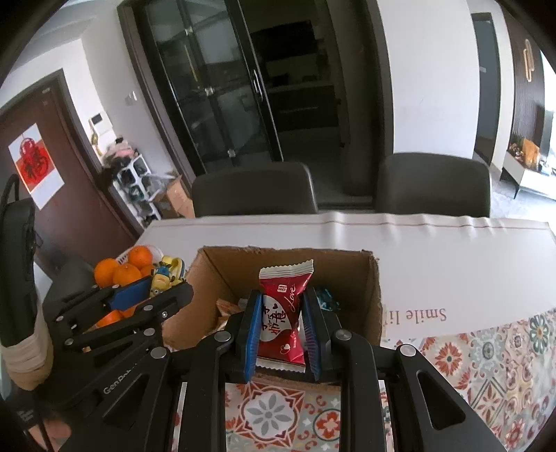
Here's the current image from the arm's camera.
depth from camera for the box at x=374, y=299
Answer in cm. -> Its depth is about 20.1 cm.
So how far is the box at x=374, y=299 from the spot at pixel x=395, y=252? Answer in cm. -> Roughly 23.3 cm.
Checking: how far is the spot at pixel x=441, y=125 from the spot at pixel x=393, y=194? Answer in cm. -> My estimate is 92.3 cm.
